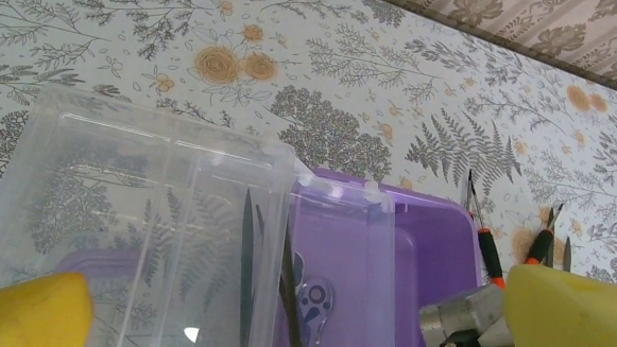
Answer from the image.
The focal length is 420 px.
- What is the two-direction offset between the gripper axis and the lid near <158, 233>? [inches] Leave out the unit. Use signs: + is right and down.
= -3.9, 4.9
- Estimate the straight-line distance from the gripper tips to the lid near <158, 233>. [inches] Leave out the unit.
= 9.3
